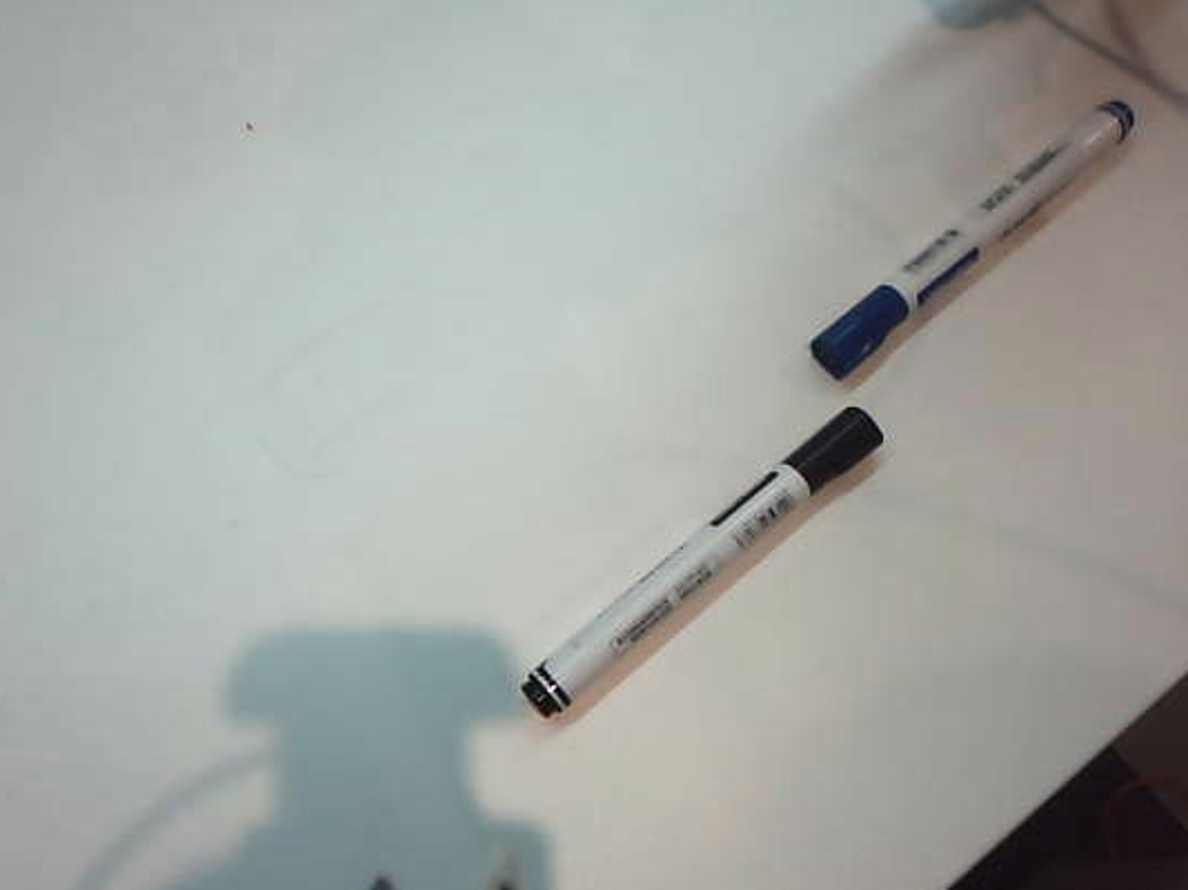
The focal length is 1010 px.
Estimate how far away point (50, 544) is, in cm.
33.6
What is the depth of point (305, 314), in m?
0.355
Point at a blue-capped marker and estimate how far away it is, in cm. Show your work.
Pixel: (1020, 196)
Endpoints: (821, 364), (1126, 105)
Span in pixels = sqrt((1126 - 821)^2 + (364 - 105)^2) = 400 px
Real span: about 14.6 cm
Distance from the camera = focal length * real span / span in pixels = 1010 * 14.6 / 400 = 36.9 cm
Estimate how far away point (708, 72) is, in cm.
37.7
